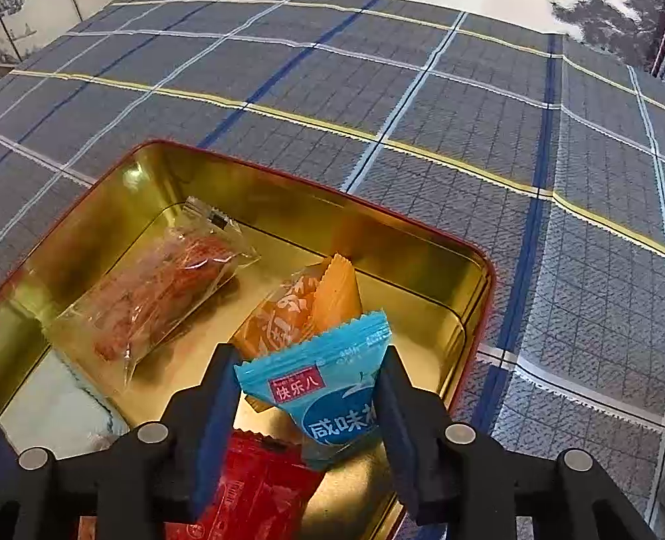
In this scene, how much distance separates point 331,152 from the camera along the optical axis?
246mm

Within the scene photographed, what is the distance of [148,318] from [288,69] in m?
0.242

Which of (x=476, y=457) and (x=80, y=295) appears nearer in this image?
(x=476, y=457)

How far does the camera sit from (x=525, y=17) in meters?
0.472

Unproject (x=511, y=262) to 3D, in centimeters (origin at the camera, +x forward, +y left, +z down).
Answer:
(19.5, -9.2, -0.3)

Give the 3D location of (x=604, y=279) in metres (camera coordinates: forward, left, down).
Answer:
(0.186, -0.148, 0.007)

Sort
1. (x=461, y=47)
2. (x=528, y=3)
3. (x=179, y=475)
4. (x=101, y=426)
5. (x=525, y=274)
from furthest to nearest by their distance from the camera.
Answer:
(x=528, y=3) → (x=461, y=47) → (x=525, y=274) → (x=101, y=426) → (x=179, y=475)

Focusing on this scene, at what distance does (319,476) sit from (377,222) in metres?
0.098

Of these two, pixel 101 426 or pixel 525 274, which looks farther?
pixel 525 274

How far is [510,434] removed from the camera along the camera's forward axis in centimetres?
14.8

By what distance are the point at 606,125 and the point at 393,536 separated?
0.326 m

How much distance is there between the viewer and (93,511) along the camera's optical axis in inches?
2.35

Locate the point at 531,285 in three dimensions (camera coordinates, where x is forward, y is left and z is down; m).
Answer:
(0.186, -0.099, 0.008)

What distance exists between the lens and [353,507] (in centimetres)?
13.6

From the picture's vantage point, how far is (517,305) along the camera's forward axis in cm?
18.1

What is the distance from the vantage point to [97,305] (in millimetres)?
162

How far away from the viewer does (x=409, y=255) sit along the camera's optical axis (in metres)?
0.160

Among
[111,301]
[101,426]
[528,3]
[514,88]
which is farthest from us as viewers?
[528,3]

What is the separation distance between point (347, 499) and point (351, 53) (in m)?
0.332

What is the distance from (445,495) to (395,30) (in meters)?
0.403

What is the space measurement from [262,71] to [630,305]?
0.316 m

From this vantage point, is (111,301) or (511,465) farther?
(111,301)

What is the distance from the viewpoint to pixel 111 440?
0.137m
